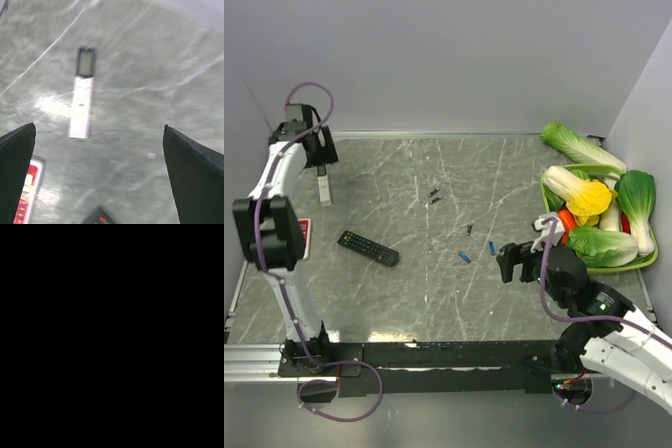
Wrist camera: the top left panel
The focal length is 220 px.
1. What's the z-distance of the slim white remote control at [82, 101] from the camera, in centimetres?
36.5 centimetres
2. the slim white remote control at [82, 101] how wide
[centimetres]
3.2 centimetres
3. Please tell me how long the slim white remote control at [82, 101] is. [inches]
5.9 inches
